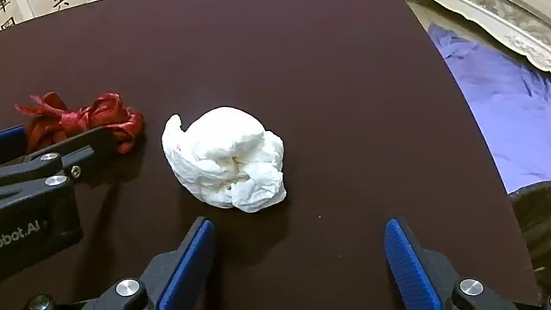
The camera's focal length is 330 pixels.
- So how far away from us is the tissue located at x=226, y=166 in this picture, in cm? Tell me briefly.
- The tissue located at x=226, y=166 sits 11.9 cm from the camera.
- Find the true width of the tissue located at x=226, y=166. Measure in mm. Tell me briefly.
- Measured across, the tissue located at x=226, y=166 comes to 47 mm.
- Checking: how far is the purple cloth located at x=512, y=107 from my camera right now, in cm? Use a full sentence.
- From where the picture was taken, the purple cloth located at x=512, y=107 is about 106.5 cm away.
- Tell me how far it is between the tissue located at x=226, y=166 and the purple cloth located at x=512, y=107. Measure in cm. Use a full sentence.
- Measured point to point, the tissue located at x=226, y=166 and the purple cloth located at x=512, y=107 are 127.3 cm apart.
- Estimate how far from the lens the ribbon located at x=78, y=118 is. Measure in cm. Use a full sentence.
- The distance between the lens and the ribbon located at x=78, y=118 is 13.5 cm.
